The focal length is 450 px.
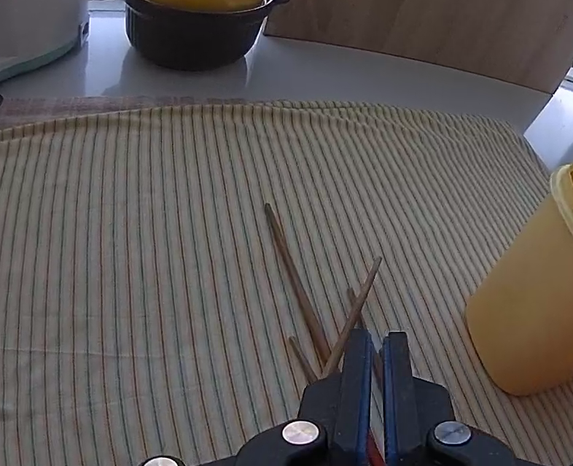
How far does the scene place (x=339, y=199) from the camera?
363 millimetres

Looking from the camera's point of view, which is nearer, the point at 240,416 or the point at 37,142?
the point at 240,416

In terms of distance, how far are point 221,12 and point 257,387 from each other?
32.5cm

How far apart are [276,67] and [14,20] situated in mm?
294

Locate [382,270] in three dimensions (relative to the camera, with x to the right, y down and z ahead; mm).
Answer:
(70, 28, 326)

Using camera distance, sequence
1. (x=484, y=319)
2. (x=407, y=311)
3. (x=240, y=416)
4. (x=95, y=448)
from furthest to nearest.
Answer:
(x=407, y=311), (x=484, y=319), (x=240, y=416), (x=95, y=448)

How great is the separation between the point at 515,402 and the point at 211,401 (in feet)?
0.683

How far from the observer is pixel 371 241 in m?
0.343

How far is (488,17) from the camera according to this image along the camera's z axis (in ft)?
1.837

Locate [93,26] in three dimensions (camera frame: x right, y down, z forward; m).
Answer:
(-0.240, -0.238, 0.461)

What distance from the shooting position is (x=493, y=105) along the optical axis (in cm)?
57.9

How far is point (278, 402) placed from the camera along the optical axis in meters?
0.247

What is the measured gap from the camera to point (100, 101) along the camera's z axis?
14.72 inches

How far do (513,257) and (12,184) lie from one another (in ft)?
1.177

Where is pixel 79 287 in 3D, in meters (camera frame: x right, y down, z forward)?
(-0.132, 0.034, 0.261)

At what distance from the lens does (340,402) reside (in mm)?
87

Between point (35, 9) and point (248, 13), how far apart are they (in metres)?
0.210

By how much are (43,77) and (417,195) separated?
0.385 metres

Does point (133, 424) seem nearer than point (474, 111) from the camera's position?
Yes

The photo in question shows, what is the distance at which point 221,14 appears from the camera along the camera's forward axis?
1.251 feet

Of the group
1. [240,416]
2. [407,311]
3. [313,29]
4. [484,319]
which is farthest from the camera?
[313,29]

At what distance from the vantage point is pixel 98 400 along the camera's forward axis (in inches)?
8.72
